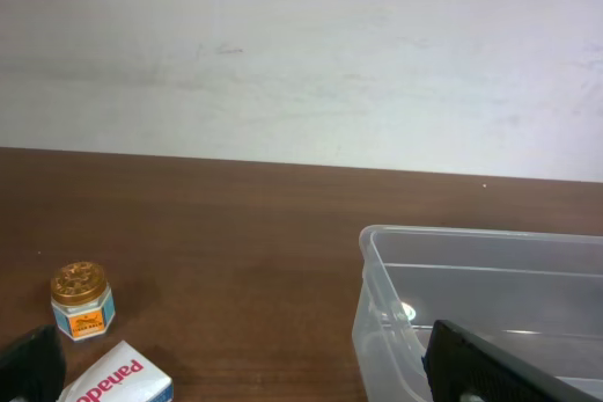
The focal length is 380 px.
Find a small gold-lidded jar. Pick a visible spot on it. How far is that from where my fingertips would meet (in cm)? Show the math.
Where the fingertips would meet: at (245, 342), depth ≈ 9.5 cm
Small gold-lidded jar: at (83, 312), depth ≈ 27.5 cm
Ahead = object depth - fingertip depth = 27.5 - 9.5 = 18.0 cm
Right of the fingertips ≈ -12.0 cm
Down from the fingertips ≈ 4.2 cm
Straight-line distance = √(ahead² + right² + down²) = √(18.0² + (-12.0)² + 4.2²) = 22.0 cm
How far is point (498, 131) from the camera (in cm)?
60.5
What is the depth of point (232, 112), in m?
0.596
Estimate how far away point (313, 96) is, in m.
0.581
